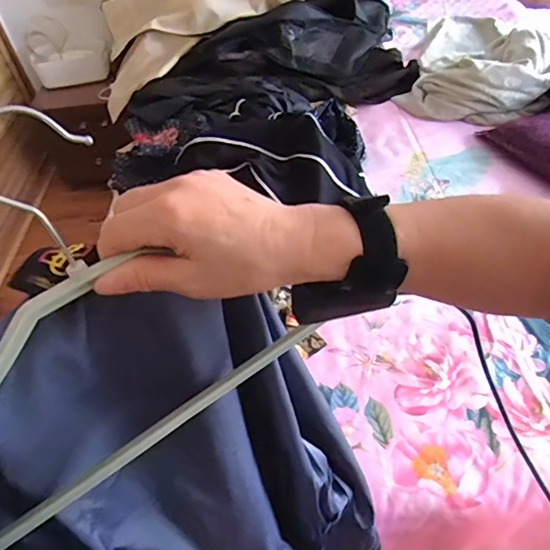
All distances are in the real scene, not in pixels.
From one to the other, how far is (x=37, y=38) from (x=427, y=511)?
221.2 centimetres

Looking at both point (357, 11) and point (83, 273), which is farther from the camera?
point (357, 11)

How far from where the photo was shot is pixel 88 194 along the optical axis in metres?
2.175

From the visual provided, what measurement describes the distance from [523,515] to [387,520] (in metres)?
0.211

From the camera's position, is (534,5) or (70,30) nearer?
(534,5)

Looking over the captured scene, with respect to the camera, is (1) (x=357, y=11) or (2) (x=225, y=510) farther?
(1) (x=357, y=11)

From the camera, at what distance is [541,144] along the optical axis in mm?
1163

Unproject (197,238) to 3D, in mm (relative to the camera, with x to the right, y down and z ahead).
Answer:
(-40, -19, 263)

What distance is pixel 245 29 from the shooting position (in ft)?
5.436

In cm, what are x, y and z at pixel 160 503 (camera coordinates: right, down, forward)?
(-8.7, 17.8, 40.4)

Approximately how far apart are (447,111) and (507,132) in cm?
22.9

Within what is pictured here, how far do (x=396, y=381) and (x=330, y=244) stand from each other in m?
0.683

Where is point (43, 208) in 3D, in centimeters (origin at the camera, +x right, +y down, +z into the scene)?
(-94.8, -28.1, 215.1)

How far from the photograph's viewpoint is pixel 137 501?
0.394 metres

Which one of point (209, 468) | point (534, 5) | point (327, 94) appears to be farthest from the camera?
point (534, 5)

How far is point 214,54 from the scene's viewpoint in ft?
5.577

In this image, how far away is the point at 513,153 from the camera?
1210 mm

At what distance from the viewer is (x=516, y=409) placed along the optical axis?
0.824 meters

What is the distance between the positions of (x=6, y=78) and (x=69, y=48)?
279mm

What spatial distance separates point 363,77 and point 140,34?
2.679 feet

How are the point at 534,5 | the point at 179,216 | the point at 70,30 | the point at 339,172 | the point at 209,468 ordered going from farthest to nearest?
the point at 70,30, the point at 534,5, the point at 339,172, the point at 209,468, the point at 179,216

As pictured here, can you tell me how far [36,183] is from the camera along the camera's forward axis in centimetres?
206.9

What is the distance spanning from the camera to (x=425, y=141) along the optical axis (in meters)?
1.367
